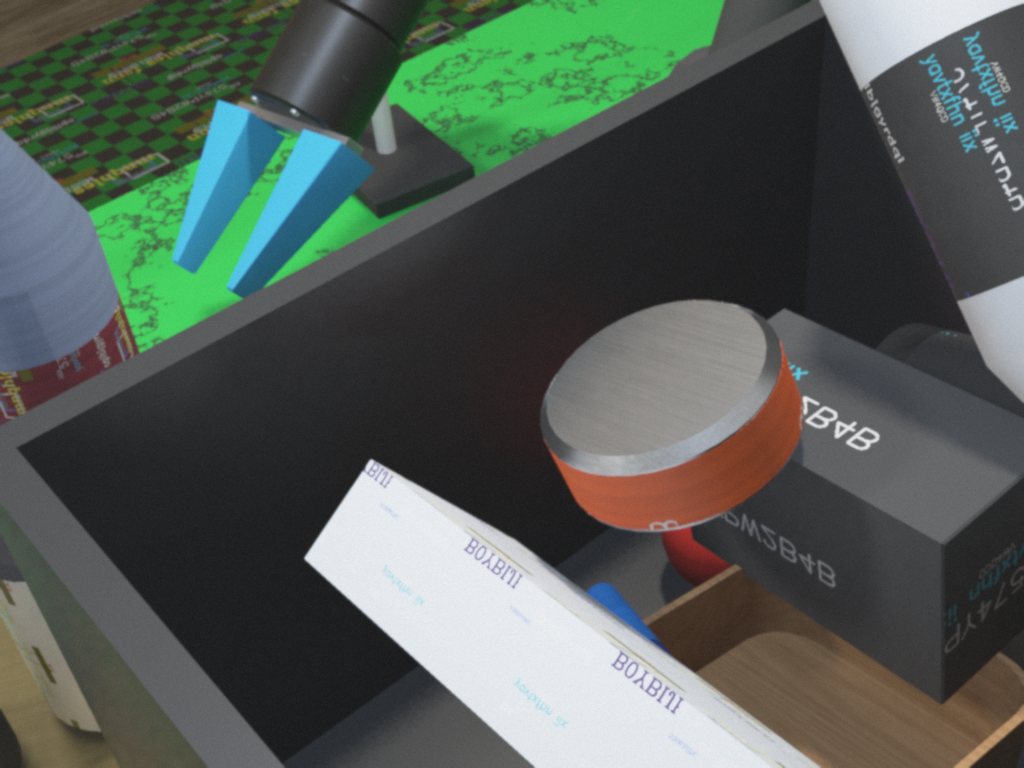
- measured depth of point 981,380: 48.5 centimeters
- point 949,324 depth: 59.3 centimeters
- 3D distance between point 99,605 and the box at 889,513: 23.9 centimeters
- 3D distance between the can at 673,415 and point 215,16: 275.5 centimeters
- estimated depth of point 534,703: 35.6 centimeters
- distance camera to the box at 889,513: 41.5 centimeters
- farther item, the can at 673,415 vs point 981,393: point 981,393
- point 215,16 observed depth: 294.2 centimeters
